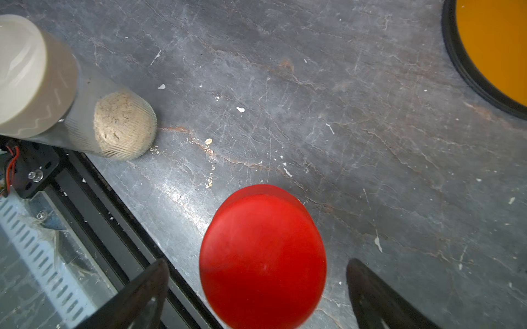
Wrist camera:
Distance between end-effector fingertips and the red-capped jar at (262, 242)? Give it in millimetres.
22 millimeters.
